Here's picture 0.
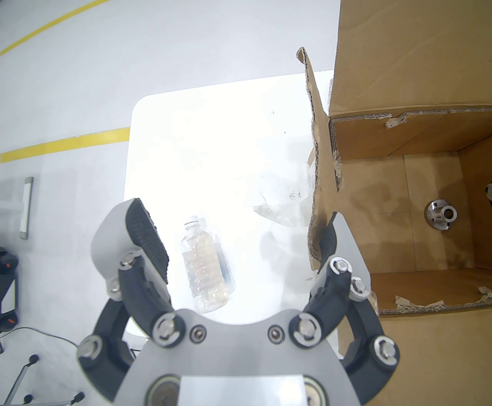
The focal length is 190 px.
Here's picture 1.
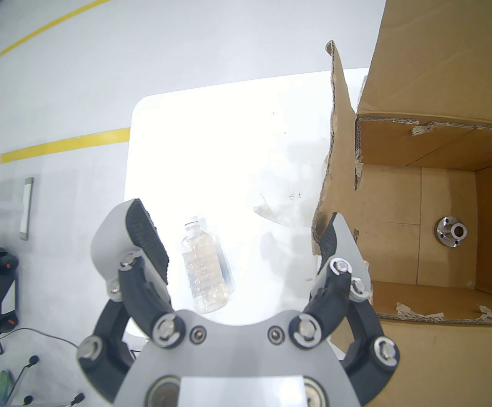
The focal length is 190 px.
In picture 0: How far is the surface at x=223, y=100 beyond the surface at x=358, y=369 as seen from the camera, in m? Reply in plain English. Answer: About 0.374 meters further away.
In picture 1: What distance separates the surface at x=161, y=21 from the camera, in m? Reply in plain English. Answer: Roughly 1.271 meters from the viewpoint.
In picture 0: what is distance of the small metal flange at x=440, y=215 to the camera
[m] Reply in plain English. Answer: The small metal flange at x=440, y=215 sits about 0.304 meters away.
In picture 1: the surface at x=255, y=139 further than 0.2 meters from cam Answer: yes
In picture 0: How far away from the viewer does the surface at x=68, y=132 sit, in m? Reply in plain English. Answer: Maybe 1.317 meters.
